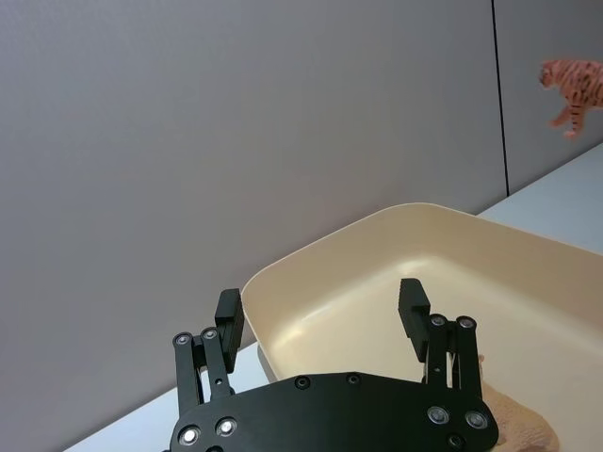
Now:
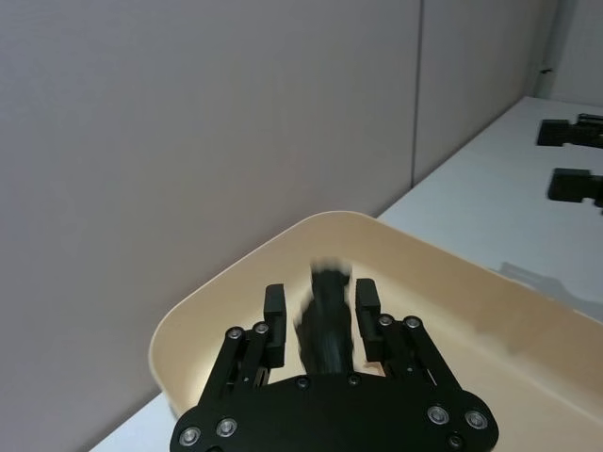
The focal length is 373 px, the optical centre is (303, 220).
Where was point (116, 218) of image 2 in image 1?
[220, 206]
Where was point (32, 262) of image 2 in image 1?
[168, 231]
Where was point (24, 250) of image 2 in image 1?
[164, 223]
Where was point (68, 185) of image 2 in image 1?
[189, 180]
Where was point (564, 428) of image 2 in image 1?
out of view
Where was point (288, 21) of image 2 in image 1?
[343, 56]
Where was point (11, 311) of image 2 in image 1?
[156, 264]
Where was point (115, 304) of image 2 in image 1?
[221, 272]
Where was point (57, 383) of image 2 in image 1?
[182, 326]
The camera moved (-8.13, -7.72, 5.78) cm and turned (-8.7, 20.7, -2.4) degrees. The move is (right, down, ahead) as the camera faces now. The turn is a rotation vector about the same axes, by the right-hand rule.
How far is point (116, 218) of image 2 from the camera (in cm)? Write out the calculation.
Match in image 1: (220, 206)
Lens distortion: small
Without the rotation = (220, 206) rotated by (8.7, -20.7, 2.4) degrees = (57, 133)
Disparity in y = 133 - 218 = -85 px
Pixels from centre = 133 - 220 = -87 px
Depth = (focal length × move down - pixels from centre × move ahead) / disparity = (373 × (-7.72) - (-87) × 5.78) / (-85) = (-2879.56 - (-502.86)) / (-85) = -2376.7 / (-85) = 28.0 cm
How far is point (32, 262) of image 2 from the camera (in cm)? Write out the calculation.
Match in image 1: (168, 231)
Lens distortion: small
Without the rotation = (168, 231) rotated by (8.7, -20.7, 2.4) degrees = (-18, 159)
Disparity in y = 159 - 262 = -103 px
Pixels from centre = 159 - 220 = -61 px
Depth = (focal length × move down - pixels from centre × move ahead) / disparity = (373 × (-7.72) - (-61) × 5.78) / (-103) = (-2879.56 - (-352.58)) / (-103) = -2526.98 / (-103) = 24.5 cm
